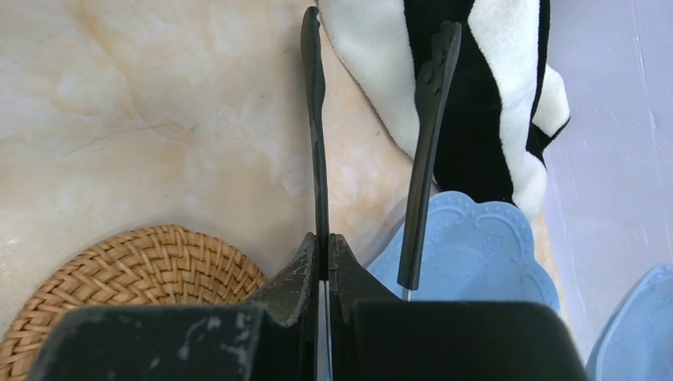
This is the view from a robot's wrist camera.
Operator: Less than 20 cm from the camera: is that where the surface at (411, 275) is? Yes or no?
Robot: Yes
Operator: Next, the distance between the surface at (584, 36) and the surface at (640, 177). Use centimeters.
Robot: 13.9
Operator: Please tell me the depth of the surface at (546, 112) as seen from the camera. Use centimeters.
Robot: 30.6
